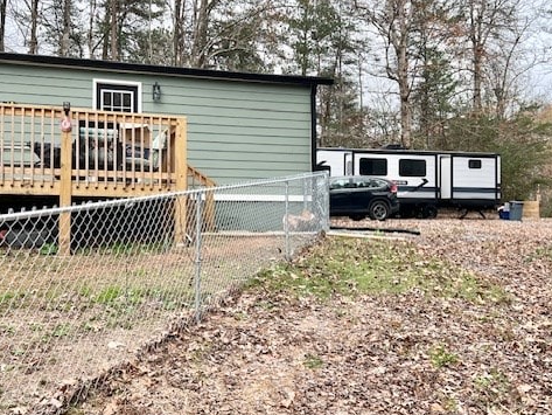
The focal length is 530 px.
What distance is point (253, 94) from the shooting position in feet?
33.1

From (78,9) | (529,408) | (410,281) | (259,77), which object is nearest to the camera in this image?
(529,408)

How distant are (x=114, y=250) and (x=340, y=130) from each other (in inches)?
750

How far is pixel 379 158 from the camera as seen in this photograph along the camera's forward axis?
53.8ft

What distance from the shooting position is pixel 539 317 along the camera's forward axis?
525 centimetres

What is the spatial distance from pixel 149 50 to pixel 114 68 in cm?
1267

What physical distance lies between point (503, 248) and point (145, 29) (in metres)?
17.8

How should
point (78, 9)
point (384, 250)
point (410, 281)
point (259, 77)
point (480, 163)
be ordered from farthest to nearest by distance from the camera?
1. point (78, 9)
2. point (480, 163)
3. point (259, 77)
4. point (384, 250)
5. point (410, 281)

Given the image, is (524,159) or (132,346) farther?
(524,159)

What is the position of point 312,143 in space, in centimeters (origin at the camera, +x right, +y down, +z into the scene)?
(71, -127, 1049)

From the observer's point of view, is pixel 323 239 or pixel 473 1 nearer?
pixel 323 239

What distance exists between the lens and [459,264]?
7.42m

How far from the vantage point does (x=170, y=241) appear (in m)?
6.90

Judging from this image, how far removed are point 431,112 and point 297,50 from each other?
6.70 meters

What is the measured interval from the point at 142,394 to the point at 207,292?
174 centimetres

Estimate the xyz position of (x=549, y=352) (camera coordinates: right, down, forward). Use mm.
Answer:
(2200, 1167, 4356)

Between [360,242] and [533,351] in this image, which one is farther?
[360,242]

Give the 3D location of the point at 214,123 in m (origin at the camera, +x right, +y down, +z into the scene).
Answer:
(-1.17, -1.59, 9.96)

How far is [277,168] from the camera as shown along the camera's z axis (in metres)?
10.3

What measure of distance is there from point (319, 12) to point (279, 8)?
3680 millimetres

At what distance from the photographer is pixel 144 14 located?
21567 mm

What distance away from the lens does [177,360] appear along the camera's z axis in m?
3.63

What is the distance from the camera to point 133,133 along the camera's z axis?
705 cm
